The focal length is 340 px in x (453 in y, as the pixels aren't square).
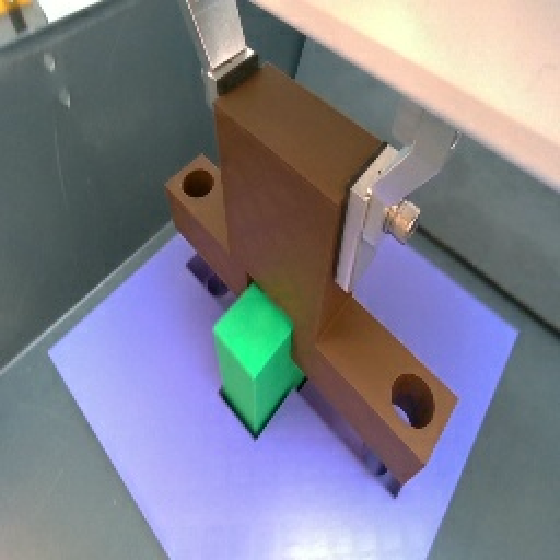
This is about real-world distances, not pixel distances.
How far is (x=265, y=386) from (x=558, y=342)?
0.283 m

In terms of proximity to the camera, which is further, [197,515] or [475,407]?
[475,407]

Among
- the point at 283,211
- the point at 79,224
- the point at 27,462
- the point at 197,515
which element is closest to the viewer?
the point at 283,211

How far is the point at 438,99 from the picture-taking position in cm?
6.9

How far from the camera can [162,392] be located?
213 mm

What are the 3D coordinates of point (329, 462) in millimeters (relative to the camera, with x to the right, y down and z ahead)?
(32, 80, 197)

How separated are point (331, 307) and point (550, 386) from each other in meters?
0.248

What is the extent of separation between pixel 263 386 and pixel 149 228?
0.701 ft

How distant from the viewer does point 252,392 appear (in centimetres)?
17.4

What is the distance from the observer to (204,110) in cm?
34.4

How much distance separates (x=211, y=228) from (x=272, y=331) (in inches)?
2.24

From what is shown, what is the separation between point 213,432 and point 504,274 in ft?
0.929

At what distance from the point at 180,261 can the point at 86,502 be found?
0.461 feet

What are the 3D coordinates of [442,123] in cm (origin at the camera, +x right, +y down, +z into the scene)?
(4.2, -2.9, 8.5)

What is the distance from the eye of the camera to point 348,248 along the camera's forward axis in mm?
118

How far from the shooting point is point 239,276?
18.9cm

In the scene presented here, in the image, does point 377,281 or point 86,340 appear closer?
point 86,340

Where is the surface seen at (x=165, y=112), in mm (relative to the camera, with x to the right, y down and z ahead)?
(-101, -116, 315)

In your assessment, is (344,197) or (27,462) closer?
(344,197)

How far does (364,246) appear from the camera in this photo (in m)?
0.117

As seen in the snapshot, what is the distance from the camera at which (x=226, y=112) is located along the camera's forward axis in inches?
4.91

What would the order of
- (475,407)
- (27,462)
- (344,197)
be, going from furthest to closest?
(27,462)
(475,407)
(344,197)

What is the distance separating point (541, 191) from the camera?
29.6 cm
